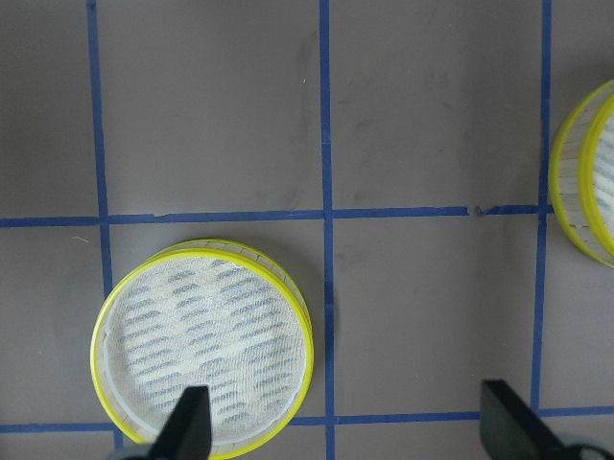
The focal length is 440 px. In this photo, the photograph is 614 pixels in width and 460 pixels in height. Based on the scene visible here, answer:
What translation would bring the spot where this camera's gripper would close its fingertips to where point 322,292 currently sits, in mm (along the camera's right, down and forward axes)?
(0, 14, 336)

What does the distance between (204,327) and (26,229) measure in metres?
0.225

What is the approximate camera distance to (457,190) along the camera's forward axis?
0.486m

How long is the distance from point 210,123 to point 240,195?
0.083 meters

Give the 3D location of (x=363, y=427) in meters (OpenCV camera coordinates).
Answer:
(0.058, 0.233, 0.514)

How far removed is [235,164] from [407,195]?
19.0 cm

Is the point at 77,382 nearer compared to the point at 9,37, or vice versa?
the point at 9,37

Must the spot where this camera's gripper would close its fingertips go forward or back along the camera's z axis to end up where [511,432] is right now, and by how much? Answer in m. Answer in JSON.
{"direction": "back", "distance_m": 0.037}

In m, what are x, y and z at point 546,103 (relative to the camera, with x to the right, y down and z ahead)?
(0.253, -0.135, 0.479)

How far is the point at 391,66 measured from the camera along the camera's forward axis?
0.471 meters

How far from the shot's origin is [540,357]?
50.8 centimetres

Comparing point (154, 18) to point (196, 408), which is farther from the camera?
point (154, 18)

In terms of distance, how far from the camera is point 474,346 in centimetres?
50.5

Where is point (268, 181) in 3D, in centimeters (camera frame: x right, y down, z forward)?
(-4.8, -4.9, 48.2)

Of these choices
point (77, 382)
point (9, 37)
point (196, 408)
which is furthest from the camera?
point (77, 382)

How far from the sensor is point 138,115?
1.550 ft

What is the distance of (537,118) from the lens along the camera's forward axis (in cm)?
48.1

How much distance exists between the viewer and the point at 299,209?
486mm

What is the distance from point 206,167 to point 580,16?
0.431 meters

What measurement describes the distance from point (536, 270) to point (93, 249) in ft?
1.618

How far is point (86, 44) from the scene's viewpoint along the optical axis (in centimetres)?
46.4

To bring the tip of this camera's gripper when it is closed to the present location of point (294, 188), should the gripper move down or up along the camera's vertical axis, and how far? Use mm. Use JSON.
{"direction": "up", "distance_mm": 102}

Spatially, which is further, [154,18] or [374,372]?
[374,372]

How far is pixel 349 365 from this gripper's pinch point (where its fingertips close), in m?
0.361

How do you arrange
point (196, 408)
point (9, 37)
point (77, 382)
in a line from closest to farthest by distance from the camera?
point (196, 408), point (9, 37), point (77, 382)

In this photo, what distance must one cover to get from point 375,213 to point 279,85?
171 millimetres

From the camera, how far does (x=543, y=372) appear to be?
510 millimetres
